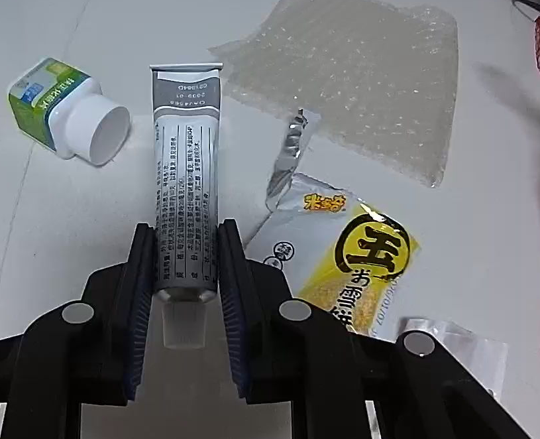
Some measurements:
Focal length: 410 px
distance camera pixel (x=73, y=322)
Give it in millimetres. 72 mm
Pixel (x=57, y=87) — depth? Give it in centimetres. 19 cm
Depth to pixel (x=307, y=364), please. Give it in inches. 3 in
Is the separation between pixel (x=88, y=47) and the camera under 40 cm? yes
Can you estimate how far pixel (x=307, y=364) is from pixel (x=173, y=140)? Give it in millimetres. 90 mm
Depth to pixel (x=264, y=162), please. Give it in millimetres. 243 mm
